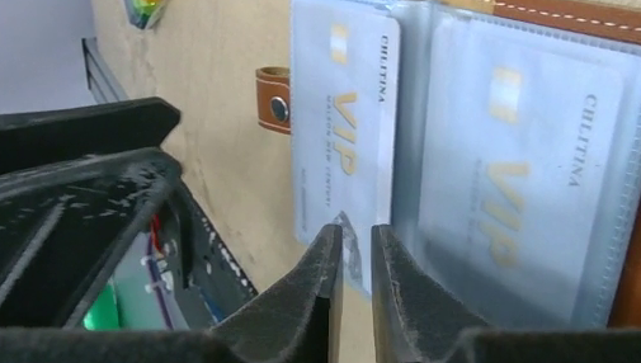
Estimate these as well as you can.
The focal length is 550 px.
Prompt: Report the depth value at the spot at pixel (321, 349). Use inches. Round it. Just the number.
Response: 4

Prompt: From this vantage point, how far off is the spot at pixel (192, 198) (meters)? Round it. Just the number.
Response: 0.40

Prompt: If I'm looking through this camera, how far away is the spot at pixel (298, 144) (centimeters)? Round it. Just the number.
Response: 19

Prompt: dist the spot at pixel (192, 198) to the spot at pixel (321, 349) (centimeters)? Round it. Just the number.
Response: 32

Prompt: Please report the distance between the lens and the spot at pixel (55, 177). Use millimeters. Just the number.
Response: 169

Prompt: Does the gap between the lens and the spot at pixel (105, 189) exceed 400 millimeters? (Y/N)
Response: N

